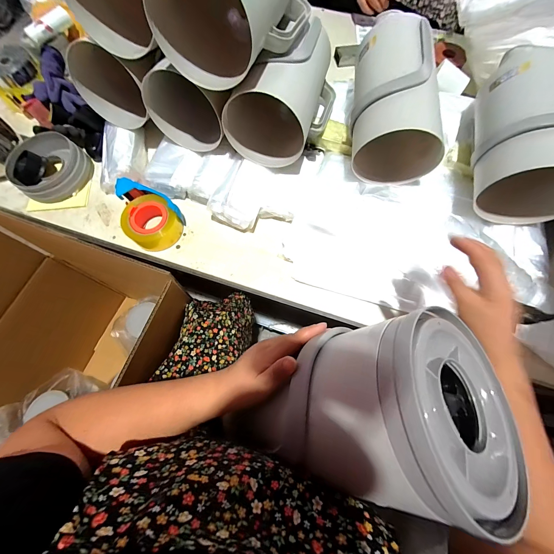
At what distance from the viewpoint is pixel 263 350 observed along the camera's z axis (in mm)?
304

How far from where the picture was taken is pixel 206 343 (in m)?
0.49

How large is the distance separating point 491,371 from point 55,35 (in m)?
1.13

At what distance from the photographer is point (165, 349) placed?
0.52 meters

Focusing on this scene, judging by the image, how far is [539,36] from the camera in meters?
0.56

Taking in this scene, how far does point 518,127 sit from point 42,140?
942 mm

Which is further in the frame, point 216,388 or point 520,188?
point 520,188

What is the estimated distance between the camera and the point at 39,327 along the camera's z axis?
0.81 meters

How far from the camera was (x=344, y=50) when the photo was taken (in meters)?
0.73

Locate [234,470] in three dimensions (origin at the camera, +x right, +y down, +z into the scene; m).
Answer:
(-0.039, 0.174, 0.237)

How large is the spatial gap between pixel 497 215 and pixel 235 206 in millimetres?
503

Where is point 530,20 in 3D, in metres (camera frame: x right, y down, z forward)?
(0.537, -0.544, 0.558)

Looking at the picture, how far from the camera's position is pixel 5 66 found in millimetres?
604

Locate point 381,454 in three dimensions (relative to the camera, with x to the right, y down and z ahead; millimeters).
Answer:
(75, 127, 189)

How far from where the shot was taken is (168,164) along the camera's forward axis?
55.4cm

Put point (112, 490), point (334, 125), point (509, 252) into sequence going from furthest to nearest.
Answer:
1. point (334, 125)
2. point (509, 252)
3. point (112, 490)

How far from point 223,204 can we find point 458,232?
1.460 feet

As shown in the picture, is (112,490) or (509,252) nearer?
(112,490)

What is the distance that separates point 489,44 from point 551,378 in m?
0.76

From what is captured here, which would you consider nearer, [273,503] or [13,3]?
[273,503]

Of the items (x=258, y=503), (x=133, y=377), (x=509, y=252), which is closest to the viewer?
(x=258, y=503)

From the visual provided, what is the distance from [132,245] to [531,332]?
777mm

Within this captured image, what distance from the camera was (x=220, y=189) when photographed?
21.49 inches
